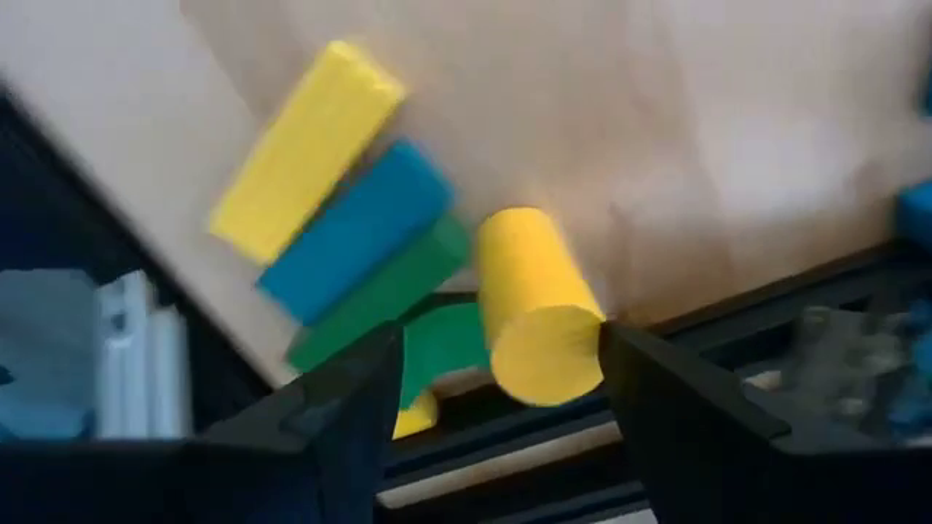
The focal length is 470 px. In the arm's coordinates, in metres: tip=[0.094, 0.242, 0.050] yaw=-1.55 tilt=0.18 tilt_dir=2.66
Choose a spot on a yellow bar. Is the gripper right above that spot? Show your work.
Yellow bar: at (307, 150)
Going straight down, the gripper lands at: (511, 340)
Gap right in the image ≈ -0.055 m
Gap up in the image ≈ 0.034 m
Image right, in the arm's axes = (cos(yaw), sin(yaw)) = (cos(-1.55), sin(-1.55)) = (0.021, -1.000)
Image up, in the arm's axes = (-sin(yaw), cos(yaw)) = (1.000, 0.021)
Move = gap right * image right + gap up * image up = -0.055 * (0.021, -1.000) + 0.034 * (1.000, 0.021) = (0.033, 0.056) m
Target = tip + move = (0.094, 0.242) + (0.033, 0.056) = (0.127, 0.298) m
Distance to move = sqrt(0.033^2 + 0.056^2) = 0.065 m
Lined up (within 0.02 m)? 0.065 >= 0.02, so no
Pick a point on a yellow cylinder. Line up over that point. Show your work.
Yellow cylinder: at (539, 307)
Going straight down, the gripper lands at: (511, 340)
Gap right in the image ≈ 0.005 m
Gap up in the image ≈ 0.014 m
Image right, in the arm's axes = (cos(yaw), sin(yaw)) = (cos(-1.55), sin(-1.55)) = (0.021, -1.000)
Image up, in the arm's axes = (-sin(yaw), cos(yaw)) = (1.000, 0.021)
Move = gap right * image right + gap up * image up = 0.005 * (0.021, -1.000) + 0.014 * (1.000, 0.021) = (0.014, -0.005) m
Target = tip + move = (0.094, 0.242) + (0.014, -0.005) = (0.108, 0.237) m
Distance to move = sqrt(0.014^2 + (-0.005)^2) = 0.015 m
Lined up before moving (within 0.02 m)? 0.015 < 0.02, so yes
